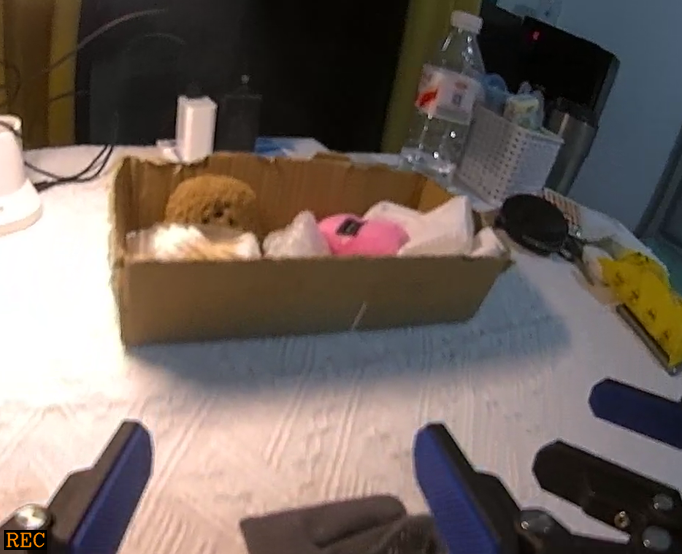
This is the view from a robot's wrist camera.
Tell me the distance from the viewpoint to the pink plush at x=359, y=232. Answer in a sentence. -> From where the picture was taken, the pink plush at x=359, y=232 is about 328 millimeters away.
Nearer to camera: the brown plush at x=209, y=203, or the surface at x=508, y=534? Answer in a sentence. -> Measured from the camera, the closer of the brown plush at x=209, y=203 and the surface at x=508, y=534 is the surface at x=508, y=534.
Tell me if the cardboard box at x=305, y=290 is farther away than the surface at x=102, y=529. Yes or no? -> Yes
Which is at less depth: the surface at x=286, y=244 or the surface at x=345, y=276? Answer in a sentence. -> Comparing how far the surface at x=286, y=244 and the surface at x=345, y=276 are from the camera, the nearer is the surface at x=345, y=276.
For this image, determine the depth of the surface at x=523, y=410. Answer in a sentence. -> Looking through the camera, the surface at x=523, y=410 is about 279 millimeters away.
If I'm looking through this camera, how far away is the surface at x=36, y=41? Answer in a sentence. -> The distance from the camera to the surface at x=36, y=41 is 410 millimeters.
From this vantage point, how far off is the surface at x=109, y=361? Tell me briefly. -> The depth of the surface at x=109, y=361 is 222 millimeters.
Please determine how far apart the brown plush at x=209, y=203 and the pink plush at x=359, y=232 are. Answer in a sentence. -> The distance separating the brown plush at x=209, y=203 and the pink plush at x=359, y=232 is roughly 108 millimeters.
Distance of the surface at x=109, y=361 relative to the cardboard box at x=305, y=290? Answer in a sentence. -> The Euclidean distance from the cardboard box at x=305, y=290 to the surface at x=109, y=361 measures 117 millimeters.
